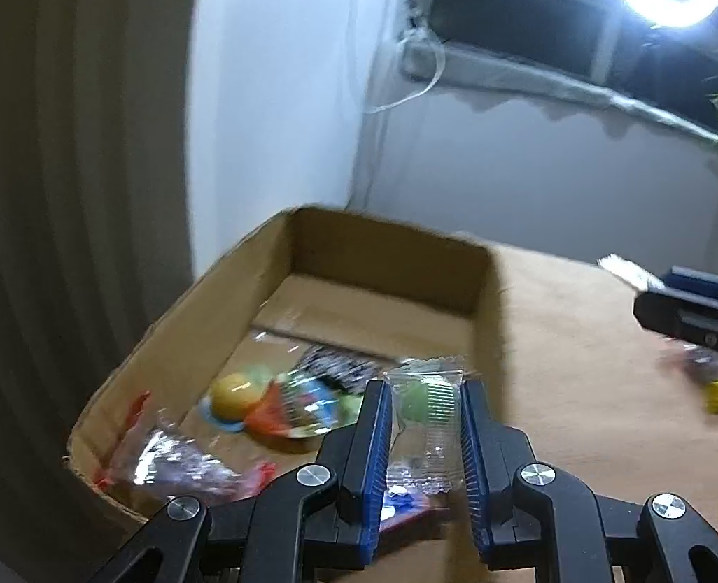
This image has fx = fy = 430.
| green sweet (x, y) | [427, 412] |
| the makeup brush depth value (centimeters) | Not in view. |
